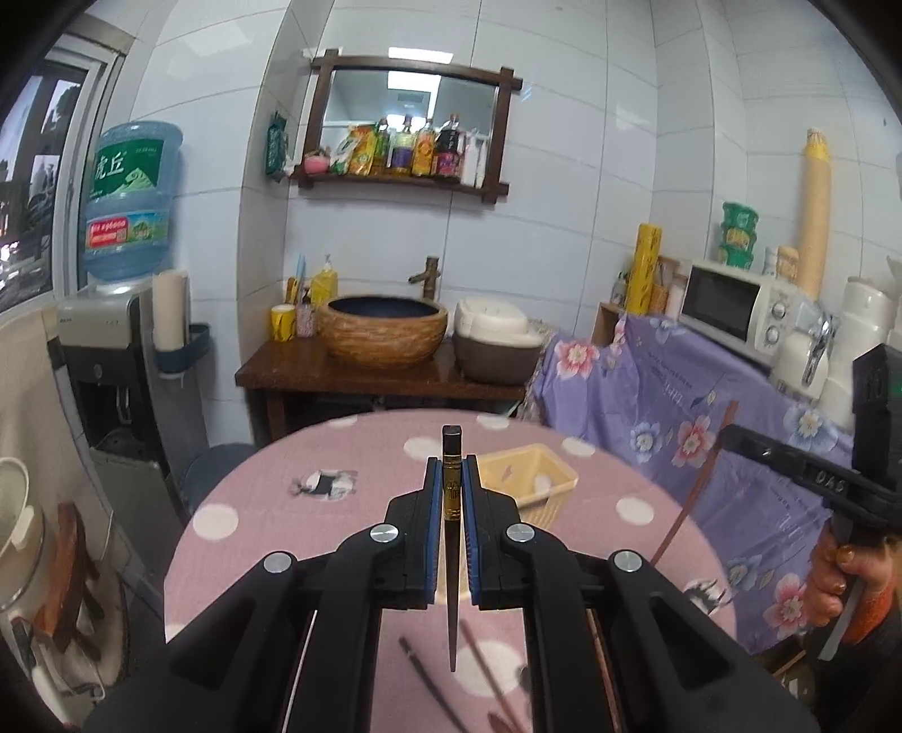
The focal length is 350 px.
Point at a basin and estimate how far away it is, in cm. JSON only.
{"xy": [384, 332], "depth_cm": 83.9}
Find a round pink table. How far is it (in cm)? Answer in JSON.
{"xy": [270, 530], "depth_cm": 37.6}
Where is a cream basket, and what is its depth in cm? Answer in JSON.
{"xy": [536, 478], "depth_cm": 37.1}
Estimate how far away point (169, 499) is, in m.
0.63
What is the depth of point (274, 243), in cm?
96.7
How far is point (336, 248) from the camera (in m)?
1.12
